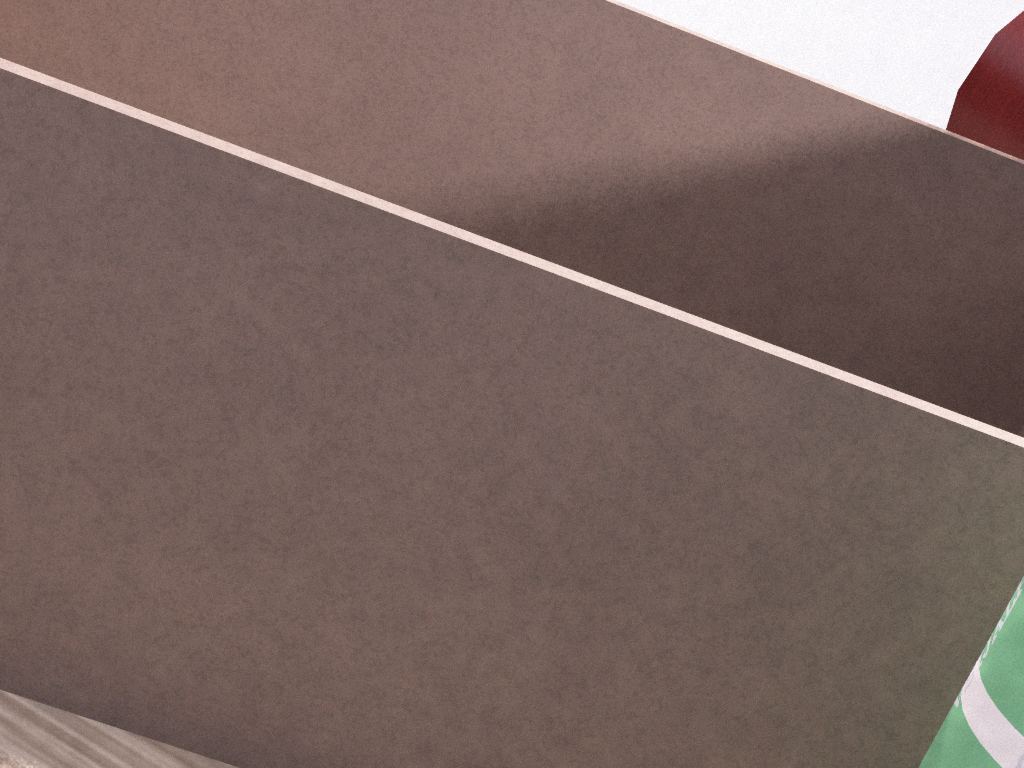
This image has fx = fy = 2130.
Q1. How far does the camera sit from the point at column 994, row 291?
A1. Close to 65.7 cm.

Q2. Please tell me the depth of the point at column 472, row 665 as seen from the camera.
A2. The camera is 41.6 cm from the point at column 472, row 665.

Q3. What is the true 3D distance from the point at column 230, row 405 to the point at column 472, row 665?
A3. My estimate is 7.1 cm.

Q4. depth of the point at column 230, row 405
A4. That's 39.4 cm.

Q5. Can you tell if the point at column 309, row 35 is closer to the camera than the point at column 969, row 86? Return a boolean.
A5. true

Q6. In the actual world, the point at column 309, row 35 is how far from the point at column 810, row 298?
A6. Around 17.3 cm, point to point.

Q7. I'd like to know the distance between the point at column 692, row 122 and the point at column 969, row 86.
A7. roughly 14.5 cm

Q8. Could you estimate how far the point at column 692, row 122 is from the camera?
A8. 63.6 cm or so.

